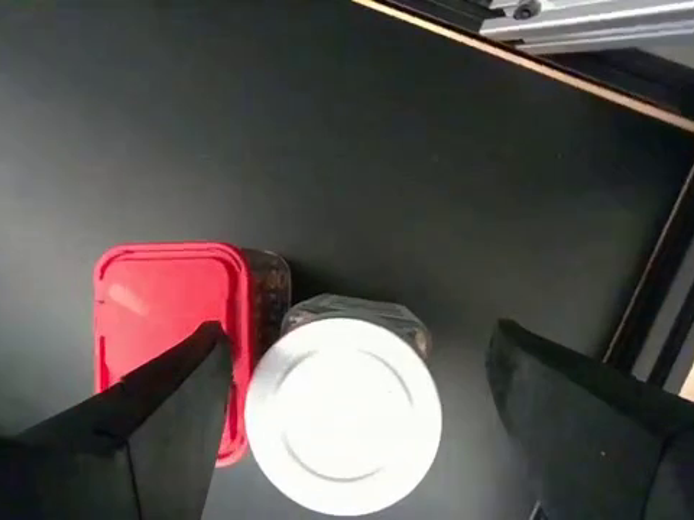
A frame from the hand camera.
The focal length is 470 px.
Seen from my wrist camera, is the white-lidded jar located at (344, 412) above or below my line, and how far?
down: 1.0 cm
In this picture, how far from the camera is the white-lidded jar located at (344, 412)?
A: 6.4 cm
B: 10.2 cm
B
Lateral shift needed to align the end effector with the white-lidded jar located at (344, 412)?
left: 0.4 cm
